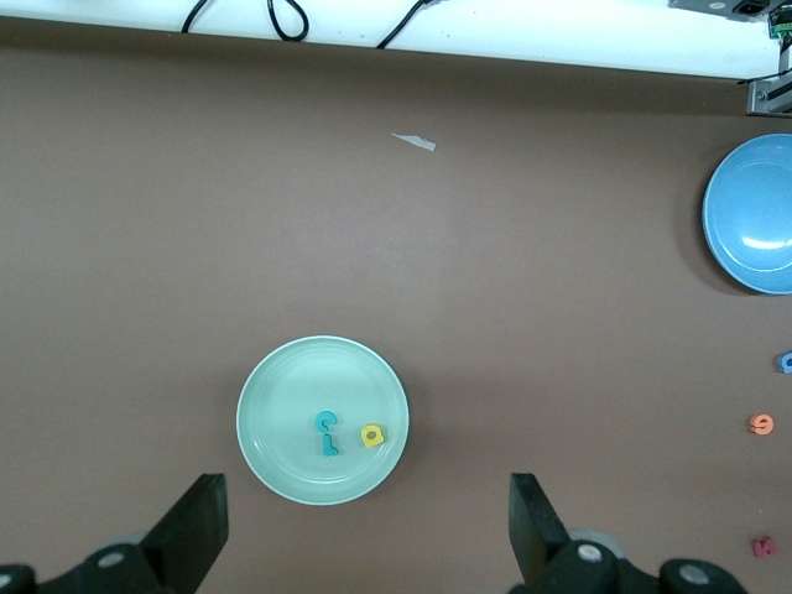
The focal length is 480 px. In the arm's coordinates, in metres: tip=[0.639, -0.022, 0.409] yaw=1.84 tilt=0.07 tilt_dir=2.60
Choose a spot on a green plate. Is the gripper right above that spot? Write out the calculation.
Green plate: at (279, 427)
Going straight down, the gripper lands at: (375, 339)
Offset right in the image ≈ -0.118 m
Offset up in the image ≈ -0.101 m
Image right, in the arm's axes = (cos(yaw), sin(yaw)) = (cos(1.84), sin(1.84)) = (-0.266, 0.964)
Image up, in the arm's axes = (-sin(yaw), cos(yaw)) = (-0.964, -0.266)
Move = offset right · image right + offset up · image up = -0.118 · (-0.266, 0.964) + (-0.101) · (-0.964, -0.266) = (0.129, -0.087) m
New position = tip + move = (0.639, -0.022) + (0.129, -0.087) = (0.768, -0.109) m
Length of the move = √(0.129² + (-0.087)²) = 0.156 m
Lined up (within 0.02 m)? 0.156 ≥ 0.02, so no
